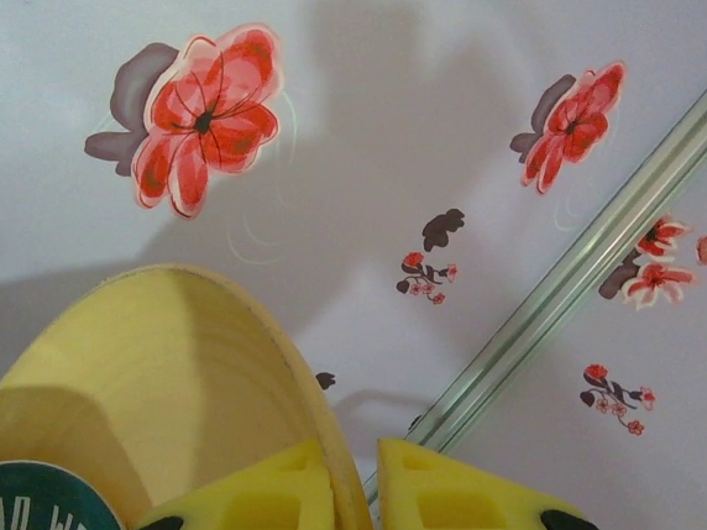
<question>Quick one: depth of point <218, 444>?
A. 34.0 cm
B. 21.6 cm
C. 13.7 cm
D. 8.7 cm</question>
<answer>C</answer>
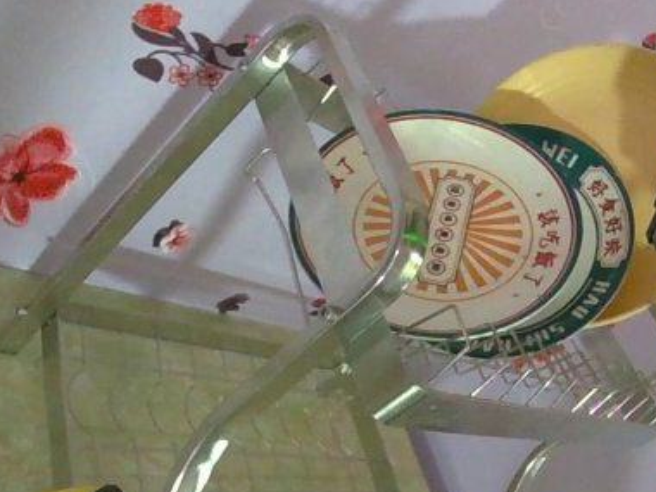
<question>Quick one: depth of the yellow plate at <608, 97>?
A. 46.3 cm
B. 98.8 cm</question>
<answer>A</answer>
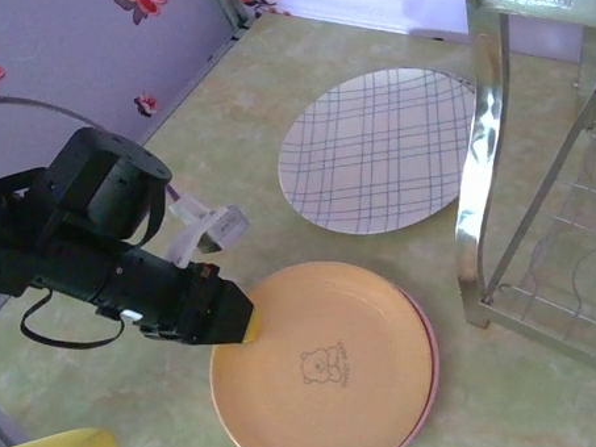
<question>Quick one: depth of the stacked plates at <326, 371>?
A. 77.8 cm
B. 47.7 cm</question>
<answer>B</answer>
